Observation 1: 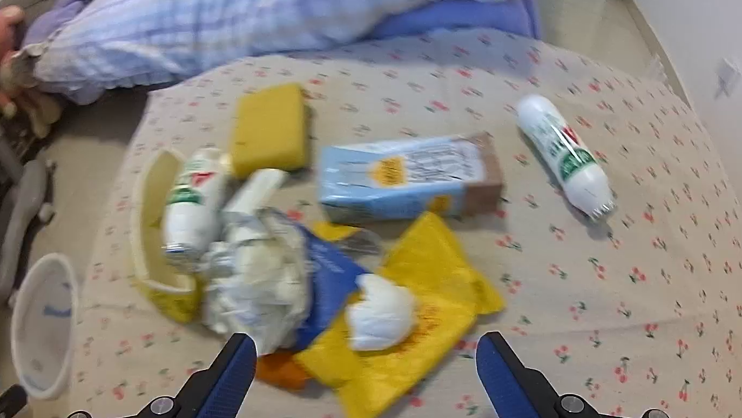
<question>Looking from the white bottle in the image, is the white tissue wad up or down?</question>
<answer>Down</answer>
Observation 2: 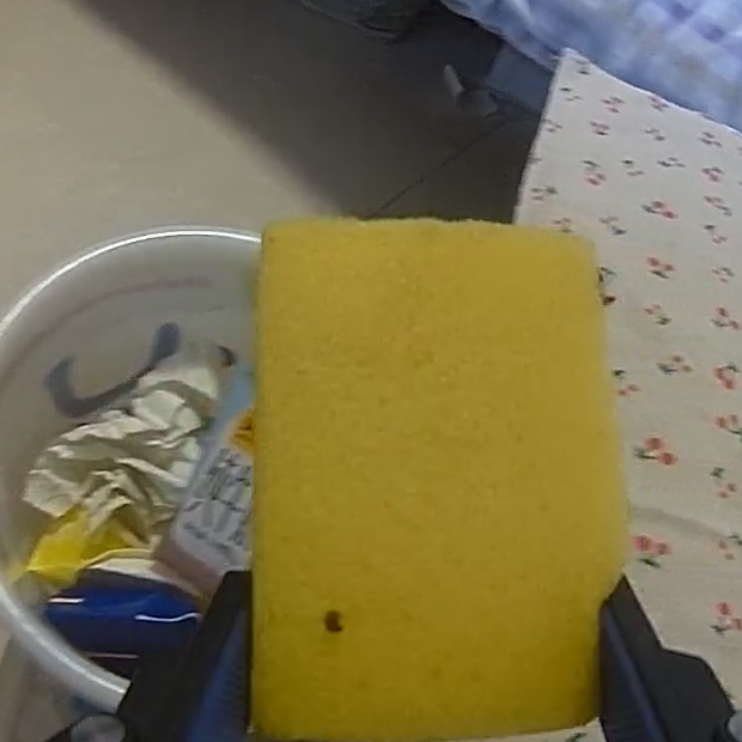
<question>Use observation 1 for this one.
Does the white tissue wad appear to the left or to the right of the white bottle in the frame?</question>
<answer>Left</answer>
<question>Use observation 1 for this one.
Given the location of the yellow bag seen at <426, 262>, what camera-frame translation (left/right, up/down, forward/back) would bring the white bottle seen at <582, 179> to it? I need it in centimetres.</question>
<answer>Left: 11.9 cm; down: 5.8 cm; back: 0.1 cm</answer>
